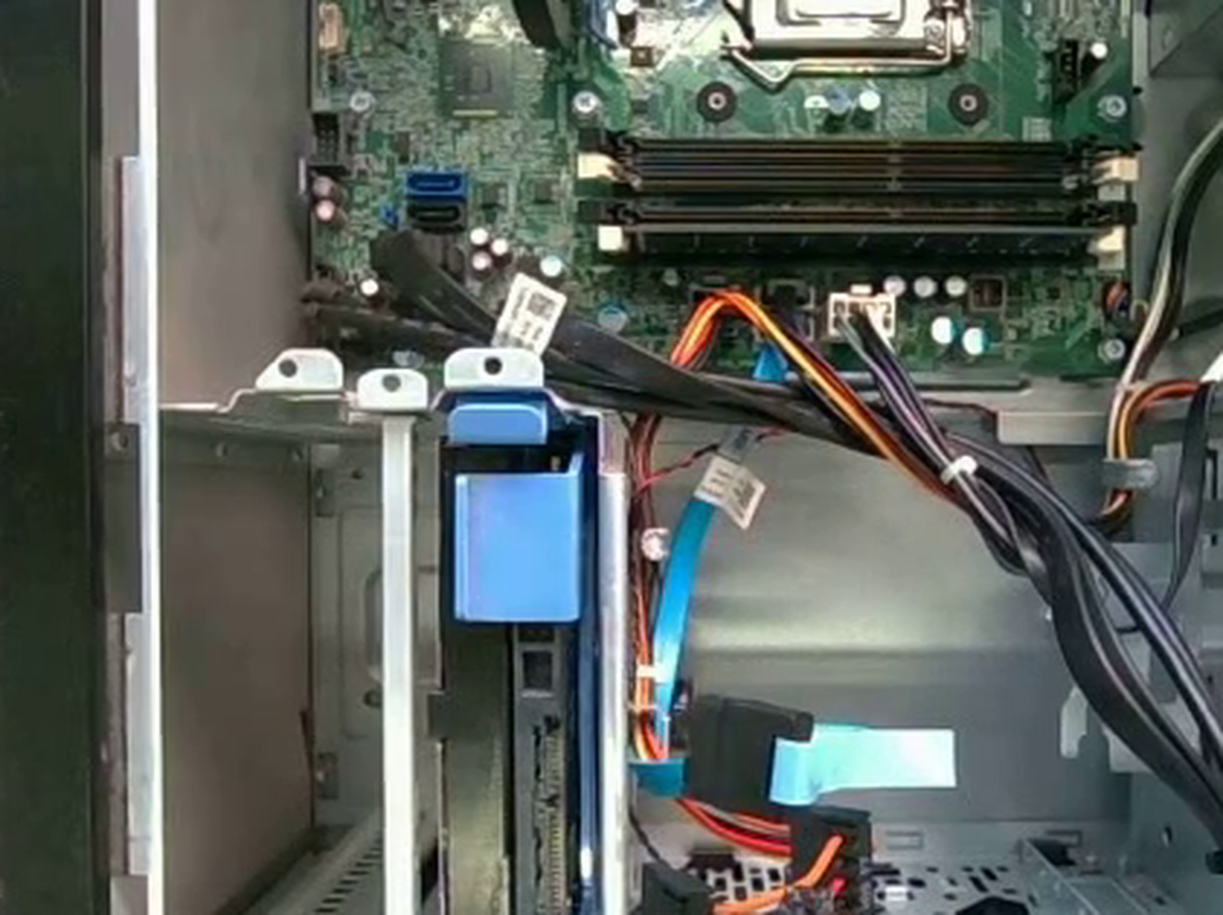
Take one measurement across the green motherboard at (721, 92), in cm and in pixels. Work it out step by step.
True span ≈ 24.3 cm
Endpoints: (315, 92), (1131, 92)
Span in pixels = 1131 - 315 = 816 px
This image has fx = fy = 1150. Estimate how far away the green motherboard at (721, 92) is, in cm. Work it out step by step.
Depth = focal length · true span / span in pixels = 1150 · 24.3 / 816 = 34.2 cm
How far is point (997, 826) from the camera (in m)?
0.364
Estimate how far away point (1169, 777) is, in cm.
23.8
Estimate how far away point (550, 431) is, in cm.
20.7
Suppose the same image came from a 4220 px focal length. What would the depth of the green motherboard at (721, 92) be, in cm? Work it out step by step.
Depth = focal length · true span / span in pixels = 4220 · 24.3 / 816 = 125.7 cm
